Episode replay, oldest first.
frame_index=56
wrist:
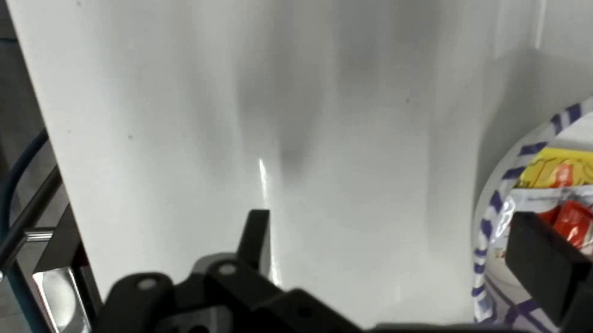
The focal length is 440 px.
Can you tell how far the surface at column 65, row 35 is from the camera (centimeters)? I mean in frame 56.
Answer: Maybe 15.3 centimetres.
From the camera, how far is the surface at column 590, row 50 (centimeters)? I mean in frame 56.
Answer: Approximately 20.8 centimetres.
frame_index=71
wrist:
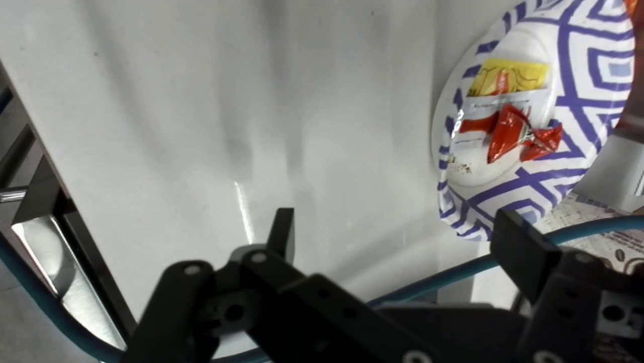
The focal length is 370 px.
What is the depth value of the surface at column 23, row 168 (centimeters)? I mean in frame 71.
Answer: The surface at column 23, row 168 sits about 27.5 centimetres away.
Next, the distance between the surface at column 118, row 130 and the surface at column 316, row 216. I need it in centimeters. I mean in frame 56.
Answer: Roughly 9.0 centimetres.
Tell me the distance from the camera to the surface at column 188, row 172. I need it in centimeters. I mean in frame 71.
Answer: Roughly 16.4 centimetres.
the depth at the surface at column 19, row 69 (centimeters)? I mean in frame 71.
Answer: It's about 12.3 centimetres away.
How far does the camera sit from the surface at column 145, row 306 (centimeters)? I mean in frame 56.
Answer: 9.8 centimetres from the camera.
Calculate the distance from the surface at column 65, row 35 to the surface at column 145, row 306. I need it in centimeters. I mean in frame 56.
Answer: I'd say 10.3 centimetres.
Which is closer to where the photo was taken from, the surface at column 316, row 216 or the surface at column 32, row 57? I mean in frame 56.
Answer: The surface at column 32, row 57 is closer to the camera.
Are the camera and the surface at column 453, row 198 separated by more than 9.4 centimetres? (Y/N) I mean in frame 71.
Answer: Y
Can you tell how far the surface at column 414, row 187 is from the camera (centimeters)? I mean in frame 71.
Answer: 23.6 centimetres.
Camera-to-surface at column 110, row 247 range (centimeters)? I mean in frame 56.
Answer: It's 18.2 centimetres away.
